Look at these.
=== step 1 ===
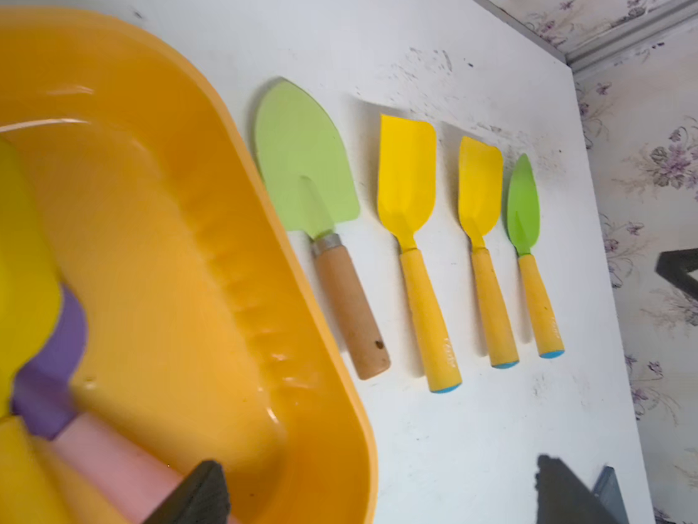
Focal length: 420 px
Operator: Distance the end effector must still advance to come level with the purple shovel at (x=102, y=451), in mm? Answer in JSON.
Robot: {"answer_mm": 58}
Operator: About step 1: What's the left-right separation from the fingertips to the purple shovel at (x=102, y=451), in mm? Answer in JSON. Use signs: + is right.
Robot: {"right_mm": -120}
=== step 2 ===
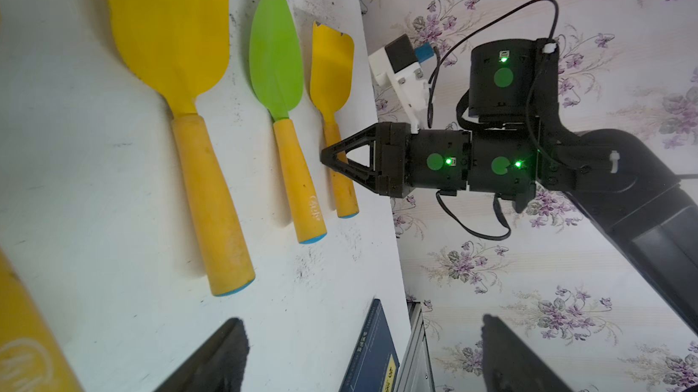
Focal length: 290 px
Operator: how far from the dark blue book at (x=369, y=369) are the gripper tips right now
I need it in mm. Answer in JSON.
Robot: {"answer_mm": 329}
